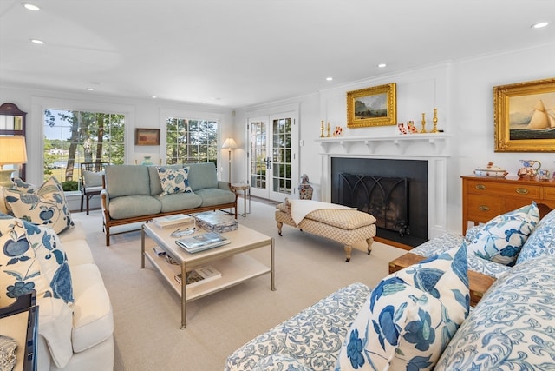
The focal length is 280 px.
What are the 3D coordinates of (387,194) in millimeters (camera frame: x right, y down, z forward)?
(1609, 127, 4137)

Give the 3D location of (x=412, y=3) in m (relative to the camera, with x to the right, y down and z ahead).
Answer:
(1.04, -1.41, 2.18)

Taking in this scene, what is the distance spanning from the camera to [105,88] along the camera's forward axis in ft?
16.5

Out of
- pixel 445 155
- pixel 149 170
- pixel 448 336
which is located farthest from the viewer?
pixel 149 170

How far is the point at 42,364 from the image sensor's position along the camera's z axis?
1136mm

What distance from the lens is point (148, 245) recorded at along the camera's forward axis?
3373mm

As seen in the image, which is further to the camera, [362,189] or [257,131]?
[257,131]

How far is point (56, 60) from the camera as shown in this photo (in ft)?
11.6

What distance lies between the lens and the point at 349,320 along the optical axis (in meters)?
1.25

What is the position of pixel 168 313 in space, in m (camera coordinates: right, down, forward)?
(-0.81, 0.95, 2.09)

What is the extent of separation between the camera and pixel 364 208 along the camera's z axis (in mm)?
4480

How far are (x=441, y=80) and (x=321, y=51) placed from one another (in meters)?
1.66

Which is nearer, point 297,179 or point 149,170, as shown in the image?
point 149,170

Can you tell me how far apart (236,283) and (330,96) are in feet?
12.7

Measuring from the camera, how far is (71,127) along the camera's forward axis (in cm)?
555

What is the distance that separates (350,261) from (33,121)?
5.89 m

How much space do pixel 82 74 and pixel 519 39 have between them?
549cm

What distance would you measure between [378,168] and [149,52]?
11.3ft

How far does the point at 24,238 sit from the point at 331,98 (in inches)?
183

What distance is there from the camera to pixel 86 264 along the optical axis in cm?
186

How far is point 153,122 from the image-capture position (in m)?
6.36

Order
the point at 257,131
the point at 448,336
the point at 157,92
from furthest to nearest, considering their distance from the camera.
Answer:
1. the point at 257,131
2. the point at 157,92
3. the point at 448,336

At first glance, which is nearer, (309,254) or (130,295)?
(130,295)
